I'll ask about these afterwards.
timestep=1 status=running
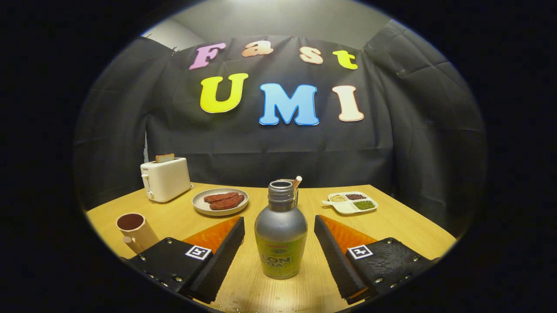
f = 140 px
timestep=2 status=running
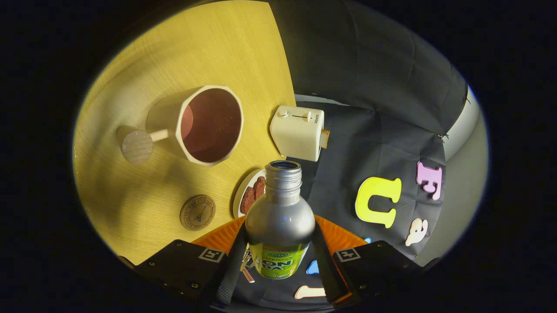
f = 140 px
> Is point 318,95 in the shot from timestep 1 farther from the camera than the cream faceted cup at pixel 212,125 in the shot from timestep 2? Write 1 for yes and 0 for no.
1
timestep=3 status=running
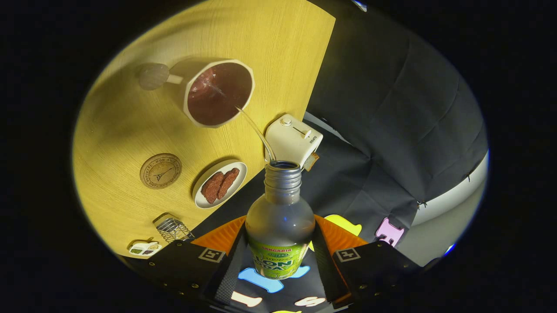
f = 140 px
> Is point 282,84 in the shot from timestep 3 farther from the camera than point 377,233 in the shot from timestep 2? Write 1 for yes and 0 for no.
0
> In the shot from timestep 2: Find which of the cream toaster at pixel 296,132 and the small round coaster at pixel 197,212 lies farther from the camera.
cream toaster
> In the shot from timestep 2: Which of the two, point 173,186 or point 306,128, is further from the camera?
point 306,128
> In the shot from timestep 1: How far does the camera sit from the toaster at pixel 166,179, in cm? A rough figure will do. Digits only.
39
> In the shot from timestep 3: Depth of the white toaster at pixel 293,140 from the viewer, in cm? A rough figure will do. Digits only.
42
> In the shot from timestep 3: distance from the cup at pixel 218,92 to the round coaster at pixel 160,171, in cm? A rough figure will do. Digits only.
19
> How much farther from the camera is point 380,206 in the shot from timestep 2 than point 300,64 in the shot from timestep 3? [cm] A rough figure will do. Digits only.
28
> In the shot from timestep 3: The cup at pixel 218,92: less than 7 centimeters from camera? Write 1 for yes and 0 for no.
0
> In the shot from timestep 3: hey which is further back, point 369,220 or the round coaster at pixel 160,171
point 369,220
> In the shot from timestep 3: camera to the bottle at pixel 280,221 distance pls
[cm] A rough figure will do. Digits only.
10
